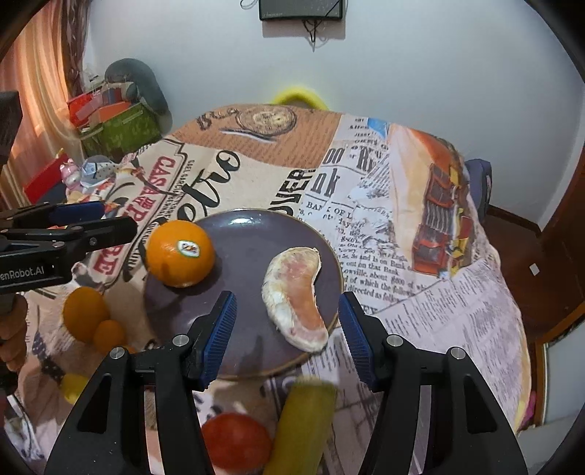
camera depth of the spot at pixel (324, 300): 19 centimetres
real distance the dark purple plate at pixel (249, 241) to the banana at pixel (304, 424): 19 centimetres
more distant of the dark purple plate at pixel (249, 241) / the spot at pixel (281, 82): the spot at pixel (281, 82)
the peeled pomelo segment at pixel (298, 296) depth value: 18 centimetres
the banana at pixel (304, 424) z-depth: 11 centimetres
distance to the spot at pixel (174, 203) minus distance to the spot at pixel (327, 367): 14 centimetres
